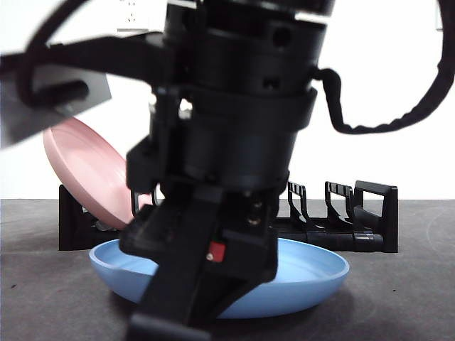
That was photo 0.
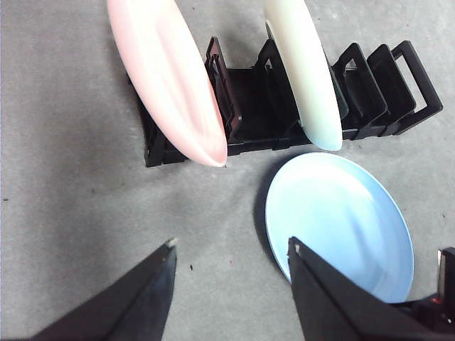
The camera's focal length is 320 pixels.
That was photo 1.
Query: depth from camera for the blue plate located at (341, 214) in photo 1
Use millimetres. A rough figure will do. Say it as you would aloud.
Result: four hundred seventeen millimetres
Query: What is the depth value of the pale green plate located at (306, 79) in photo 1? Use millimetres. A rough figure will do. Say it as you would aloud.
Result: two hundred ninety-five millimetres
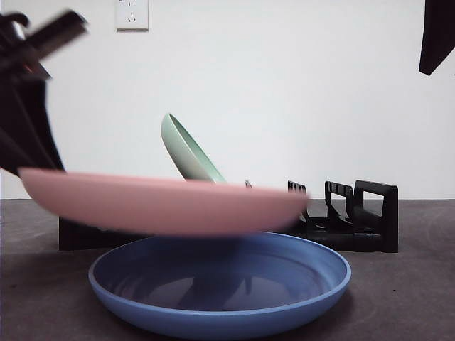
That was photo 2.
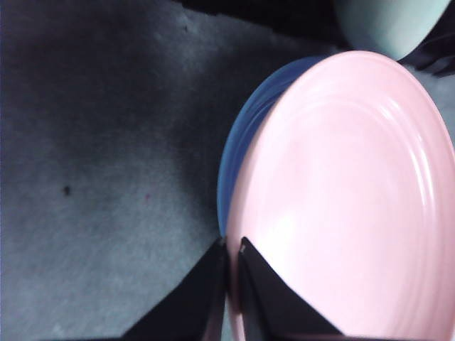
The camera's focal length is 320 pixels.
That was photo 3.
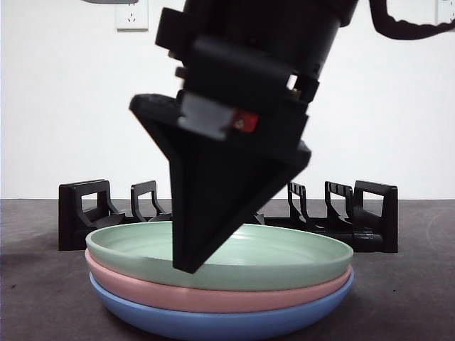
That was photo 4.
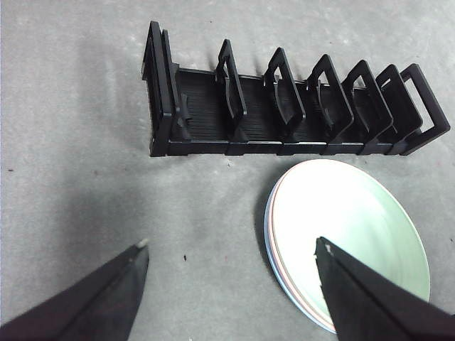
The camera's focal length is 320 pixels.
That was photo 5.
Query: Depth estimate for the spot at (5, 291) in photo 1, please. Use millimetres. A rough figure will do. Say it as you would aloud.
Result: two hundred sixty-eight millimetres
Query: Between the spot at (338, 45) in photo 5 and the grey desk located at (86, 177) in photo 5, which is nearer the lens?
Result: the grey desk located at (86, 177) in photo 5
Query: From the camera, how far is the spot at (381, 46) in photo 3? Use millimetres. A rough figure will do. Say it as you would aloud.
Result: one hundred eighty-four millimetres
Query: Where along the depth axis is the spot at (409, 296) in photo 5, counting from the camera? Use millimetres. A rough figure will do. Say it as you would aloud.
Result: eighty-one millimetres
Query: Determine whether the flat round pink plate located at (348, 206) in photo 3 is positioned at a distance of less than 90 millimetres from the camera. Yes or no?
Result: no
